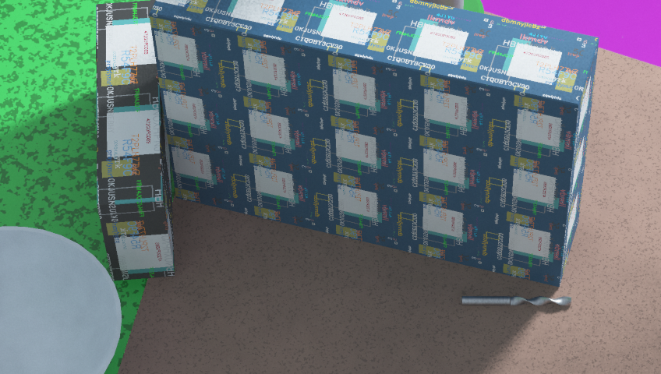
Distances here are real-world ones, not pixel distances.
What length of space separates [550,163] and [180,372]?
0.277m

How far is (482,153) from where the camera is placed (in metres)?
1.271

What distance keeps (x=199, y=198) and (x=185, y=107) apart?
0.097 meters

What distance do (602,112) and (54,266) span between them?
40.1 cm

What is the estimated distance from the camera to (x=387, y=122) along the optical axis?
1275mm

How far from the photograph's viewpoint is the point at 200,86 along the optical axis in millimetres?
1304

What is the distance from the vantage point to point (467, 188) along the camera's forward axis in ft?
4.277

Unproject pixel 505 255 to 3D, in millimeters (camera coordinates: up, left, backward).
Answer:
(-45, -115, -1348)

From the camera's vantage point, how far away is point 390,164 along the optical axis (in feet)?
4.290

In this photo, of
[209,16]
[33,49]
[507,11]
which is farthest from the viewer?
[507,11]

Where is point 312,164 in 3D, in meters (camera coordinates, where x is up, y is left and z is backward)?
(0.014, 0.012, -1.334)

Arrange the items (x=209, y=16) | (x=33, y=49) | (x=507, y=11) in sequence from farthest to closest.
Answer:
(x=507, y=11), (x=33, y=49), (x=209, y=16)

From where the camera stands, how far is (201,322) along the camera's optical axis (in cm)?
135.0

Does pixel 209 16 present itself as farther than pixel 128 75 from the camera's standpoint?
No

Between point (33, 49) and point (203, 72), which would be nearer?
point (203, 72)

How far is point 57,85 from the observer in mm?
1477

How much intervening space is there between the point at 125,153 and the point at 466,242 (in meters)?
0.231

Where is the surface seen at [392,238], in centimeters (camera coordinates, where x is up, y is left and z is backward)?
(-3.4, -4.1, -137.1)

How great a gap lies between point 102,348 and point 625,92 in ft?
1.384

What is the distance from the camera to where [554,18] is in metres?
2.513

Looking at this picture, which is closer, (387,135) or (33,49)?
(387,135)

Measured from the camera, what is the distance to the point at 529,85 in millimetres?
1217

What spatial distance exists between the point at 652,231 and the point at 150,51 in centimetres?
36.0
